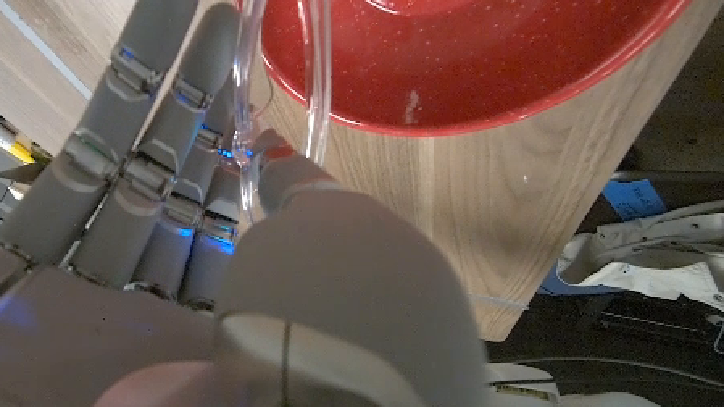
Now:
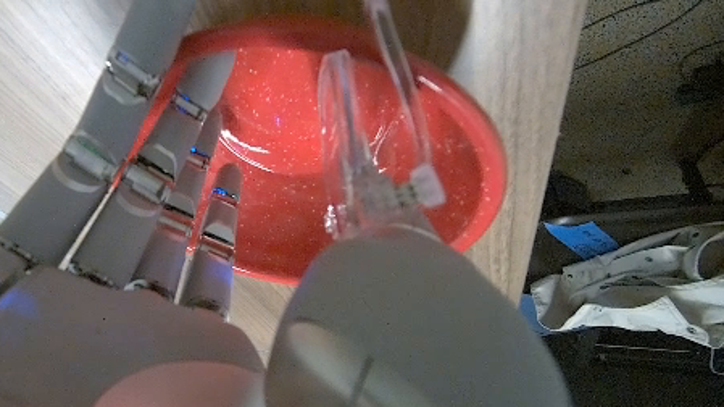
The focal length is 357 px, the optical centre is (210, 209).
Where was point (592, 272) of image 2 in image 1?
[627, 234]
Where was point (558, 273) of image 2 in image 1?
[591, 232]
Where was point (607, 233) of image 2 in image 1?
[658, 194]
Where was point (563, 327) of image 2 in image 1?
[582, 282]
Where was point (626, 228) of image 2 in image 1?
[682, 191]
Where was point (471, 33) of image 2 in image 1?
out of view
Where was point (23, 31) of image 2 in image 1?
out of view
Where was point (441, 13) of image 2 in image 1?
out of view
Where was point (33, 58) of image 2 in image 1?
out of view
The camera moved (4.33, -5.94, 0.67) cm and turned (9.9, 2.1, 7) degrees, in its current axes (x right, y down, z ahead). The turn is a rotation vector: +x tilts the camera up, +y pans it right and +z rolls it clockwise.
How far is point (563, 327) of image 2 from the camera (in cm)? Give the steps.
In image 1: (582, 282)
Lens distortion: small, but non-square pixels can throw off triangulation
Depth by eye ≈ 90.1 cm
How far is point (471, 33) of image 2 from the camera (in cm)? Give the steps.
In image 1: out of view, so can't triangulate
Depth by eye ≈ 13.4 cm
